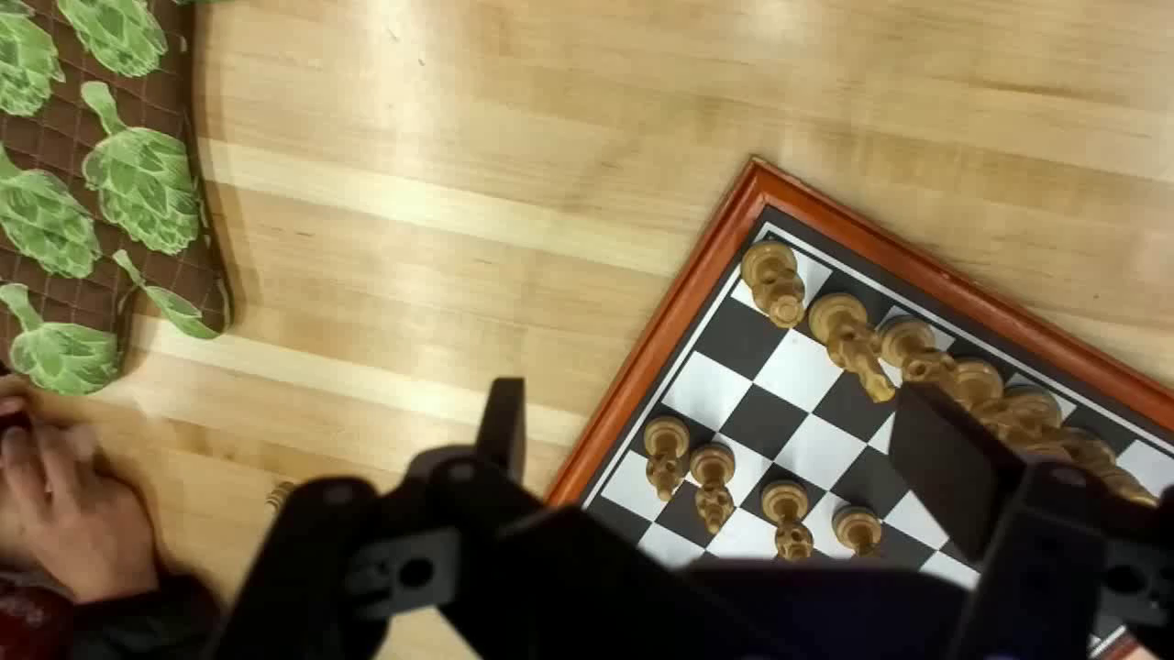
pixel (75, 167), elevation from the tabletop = 19 millimetres
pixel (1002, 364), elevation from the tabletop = 22 millimetres
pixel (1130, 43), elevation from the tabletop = 0 millimetres
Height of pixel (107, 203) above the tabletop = 19 millimetres
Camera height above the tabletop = 397 millimetres
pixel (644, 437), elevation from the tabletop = 29 millimetres
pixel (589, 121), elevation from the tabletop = 0 millimetres
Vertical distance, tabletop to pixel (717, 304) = 22 millimetres
